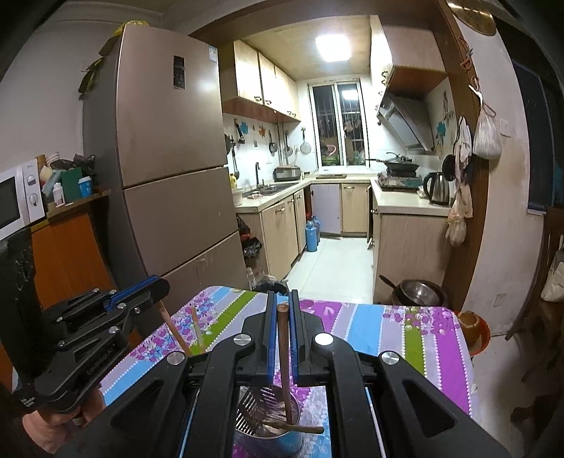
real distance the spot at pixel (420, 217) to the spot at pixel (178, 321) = 1.31 m.
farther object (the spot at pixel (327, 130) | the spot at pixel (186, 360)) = The spot at pixel (327, 130).
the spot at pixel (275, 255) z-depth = 1.77 m.
